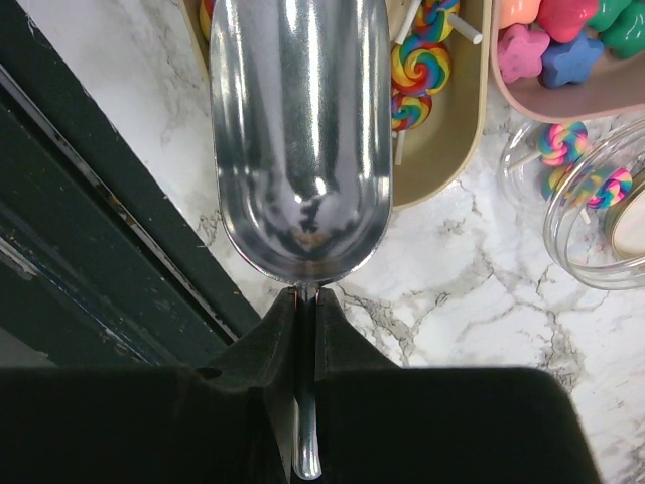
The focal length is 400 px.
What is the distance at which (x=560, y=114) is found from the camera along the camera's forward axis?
0.518 feet

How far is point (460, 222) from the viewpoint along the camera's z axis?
0.239 m

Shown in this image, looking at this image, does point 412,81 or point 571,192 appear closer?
point 412,81

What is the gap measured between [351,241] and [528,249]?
17.8 centimetres

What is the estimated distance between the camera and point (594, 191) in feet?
0.690

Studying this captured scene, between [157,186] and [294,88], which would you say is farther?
[157,186]

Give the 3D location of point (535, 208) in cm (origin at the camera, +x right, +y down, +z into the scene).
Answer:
(12.6, -2.2, 23.6)

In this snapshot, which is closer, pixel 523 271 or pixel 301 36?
pixel 301 36

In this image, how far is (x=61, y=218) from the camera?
223mm

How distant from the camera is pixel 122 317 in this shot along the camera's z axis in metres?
0.274

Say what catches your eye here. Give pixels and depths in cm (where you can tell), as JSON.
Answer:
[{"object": "black table rail", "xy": [90, 232], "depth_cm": 23.0}, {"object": "clear jar", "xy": [596, 203]}, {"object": "beige tray", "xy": [442, 151], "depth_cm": 18.1}, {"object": "silver scoop", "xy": [299, 131], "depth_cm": 11.7}]

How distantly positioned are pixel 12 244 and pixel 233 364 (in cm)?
22.5

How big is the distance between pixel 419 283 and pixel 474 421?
24.4 cm

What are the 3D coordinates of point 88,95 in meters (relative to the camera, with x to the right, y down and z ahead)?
(-0.110, -0.069, 0.182)

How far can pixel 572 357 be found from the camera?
33.4 centimetres

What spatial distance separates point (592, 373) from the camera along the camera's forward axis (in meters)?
0.352

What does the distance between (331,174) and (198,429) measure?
3.82 inches

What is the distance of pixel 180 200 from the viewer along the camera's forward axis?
0.220m
